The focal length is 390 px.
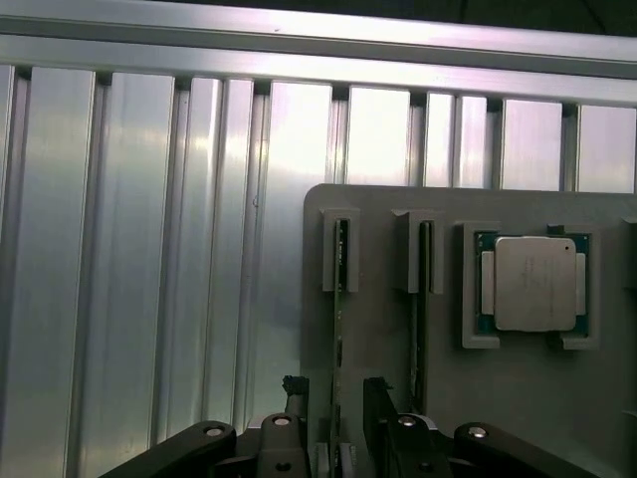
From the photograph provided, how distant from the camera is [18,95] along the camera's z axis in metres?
0.195

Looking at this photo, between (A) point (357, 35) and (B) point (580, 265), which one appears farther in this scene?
(A) point (357, 35)

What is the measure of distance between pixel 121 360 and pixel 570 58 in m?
0.276

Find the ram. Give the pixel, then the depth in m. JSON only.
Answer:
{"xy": [338, 300], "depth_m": 0.181}

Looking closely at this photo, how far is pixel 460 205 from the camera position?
19.0cm

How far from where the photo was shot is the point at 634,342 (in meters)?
0.190

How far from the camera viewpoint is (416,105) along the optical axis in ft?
0.663

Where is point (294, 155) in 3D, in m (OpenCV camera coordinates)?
(-0.012, -0.044, 0.195)

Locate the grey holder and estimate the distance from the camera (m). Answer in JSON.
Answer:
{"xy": [383, 323], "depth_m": 0.186}

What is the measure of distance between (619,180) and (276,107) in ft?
0.590

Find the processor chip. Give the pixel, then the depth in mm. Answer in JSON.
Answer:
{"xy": [534, 285], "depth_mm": 175}

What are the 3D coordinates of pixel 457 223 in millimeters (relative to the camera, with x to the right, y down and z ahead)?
(67, -10, 189)

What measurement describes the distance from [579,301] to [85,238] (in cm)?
23.7

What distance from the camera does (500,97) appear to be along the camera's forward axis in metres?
0.201

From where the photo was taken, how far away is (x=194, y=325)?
192mm

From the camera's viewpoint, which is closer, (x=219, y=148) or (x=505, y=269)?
(x=505, y=269)

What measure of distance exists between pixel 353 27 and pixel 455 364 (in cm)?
17.5

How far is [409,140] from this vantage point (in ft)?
0.655

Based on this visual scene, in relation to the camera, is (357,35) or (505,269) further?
(357,35)

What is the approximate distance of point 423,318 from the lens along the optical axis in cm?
16.8
